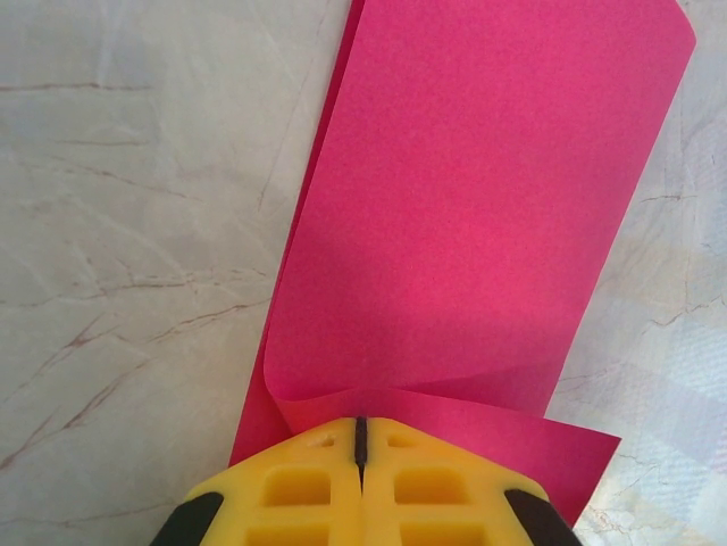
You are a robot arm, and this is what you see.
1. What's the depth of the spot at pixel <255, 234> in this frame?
6.9 cm, roughly.
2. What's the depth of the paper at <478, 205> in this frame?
9.5 cm, roughly.
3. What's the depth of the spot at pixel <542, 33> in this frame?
9.1 cm, roughly.
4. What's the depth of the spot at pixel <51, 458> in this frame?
6.2 cm, roughly.
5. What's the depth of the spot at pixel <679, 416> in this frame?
21.2 cm, roughly.
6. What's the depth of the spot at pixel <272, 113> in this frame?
6.6 cm, roughly.
